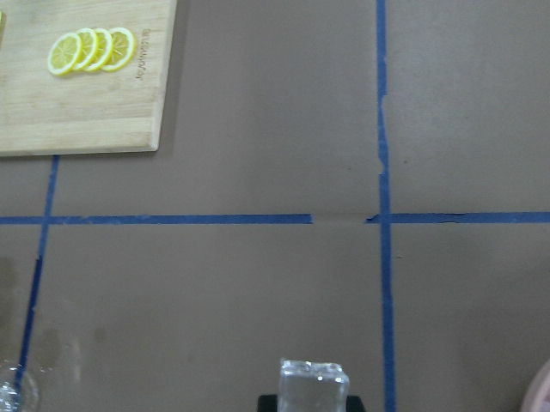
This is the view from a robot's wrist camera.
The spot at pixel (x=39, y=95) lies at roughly 51.0 cm from the camera.
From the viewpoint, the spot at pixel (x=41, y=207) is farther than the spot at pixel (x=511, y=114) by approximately 10.4 cm.
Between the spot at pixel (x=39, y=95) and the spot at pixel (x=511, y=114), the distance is 55.1 cm.
